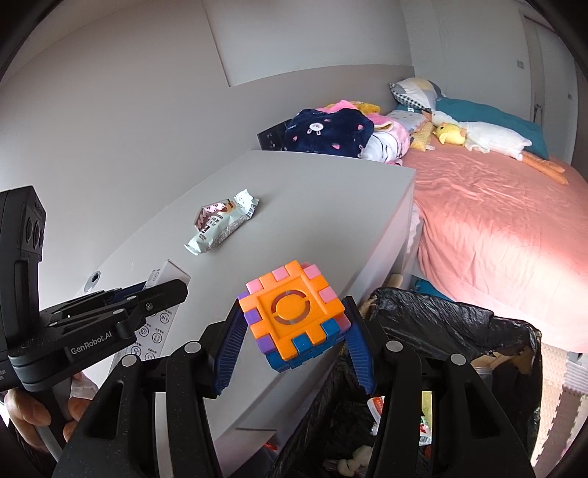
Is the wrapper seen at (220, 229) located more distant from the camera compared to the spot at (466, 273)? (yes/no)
no
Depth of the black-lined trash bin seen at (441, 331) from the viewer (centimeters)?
28.1 centimeters
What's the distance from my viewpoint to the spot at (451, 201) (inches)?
27.5 inches
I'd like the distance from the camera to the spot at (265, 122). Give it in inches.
26.1 inches
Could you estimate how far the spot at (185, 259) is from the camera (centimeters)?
33.5 centimeters
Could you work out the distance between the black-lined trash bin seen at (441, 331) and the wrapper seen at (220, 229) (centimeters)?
38.0 centimeters
